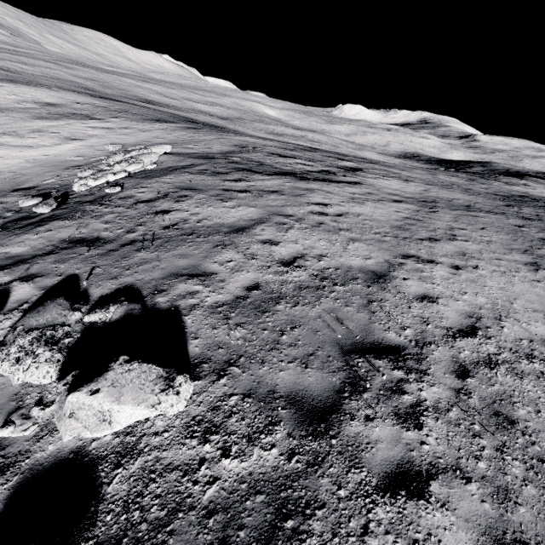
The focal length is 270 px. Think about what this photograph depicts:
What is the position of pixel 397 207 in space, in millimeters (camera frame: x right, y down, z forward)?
(5605, -2927, 12242)

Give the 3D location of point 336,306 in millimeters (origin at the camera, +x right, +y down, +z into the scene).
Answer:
(1341, 702, 5684)

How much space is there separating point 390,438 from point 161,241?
23.0 feet

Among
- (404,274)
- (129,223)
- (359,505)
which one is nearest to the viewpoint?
(359,505)

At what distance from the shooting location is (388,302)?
19.3 ft

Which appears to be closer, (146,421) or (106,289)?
(146,421)

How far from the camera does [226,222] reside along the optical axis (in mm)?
8734

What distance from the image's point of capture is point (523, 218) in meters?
14.4

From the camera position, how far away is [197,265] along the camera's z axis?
6578 millimetres

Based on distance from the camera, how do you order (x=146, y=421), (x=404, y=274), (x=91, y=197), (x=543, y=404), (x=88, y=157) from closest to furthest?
1. (x=146, y=421)
2. (x=543, y=404)
3. (x=404, y=274)
4. (x=91, y=197)
5. (x=88, y=157)

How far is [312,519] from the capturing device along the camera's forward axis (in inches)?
108

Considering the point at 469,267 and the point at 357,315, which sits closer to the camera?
the point at 357,315

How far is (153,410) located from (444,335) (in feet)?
16.9

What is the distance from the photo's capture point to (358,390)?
4004 mm

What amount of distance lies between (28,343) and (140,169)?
34.8 ft

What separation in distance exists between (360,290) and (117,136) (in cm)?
2170

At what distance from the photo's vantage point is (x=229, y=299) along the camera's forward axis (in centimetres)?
571

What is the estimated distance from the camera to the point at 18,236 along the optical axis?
8250 mm

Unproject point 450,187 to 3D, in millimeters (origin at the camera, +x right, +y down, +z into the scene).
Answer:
(12980, -6194, 19922)

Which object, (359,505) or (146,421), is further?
(146,421)

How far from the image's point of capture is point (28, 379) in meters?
4.11

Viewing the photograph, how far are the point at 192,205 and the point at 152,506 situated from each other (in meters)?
8.41

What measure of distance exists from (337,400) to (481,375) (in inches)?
106
